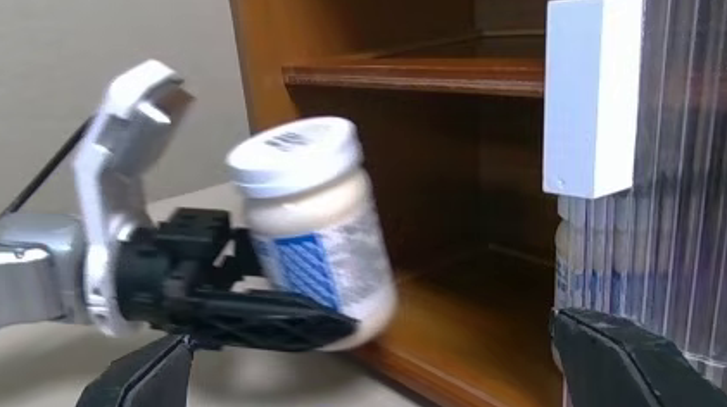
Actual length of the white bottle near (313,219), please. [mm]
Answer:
103 mm
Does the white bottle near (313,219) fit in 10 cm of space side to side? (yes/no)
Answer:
yes
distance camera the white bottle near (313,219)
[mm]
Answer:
277 mm
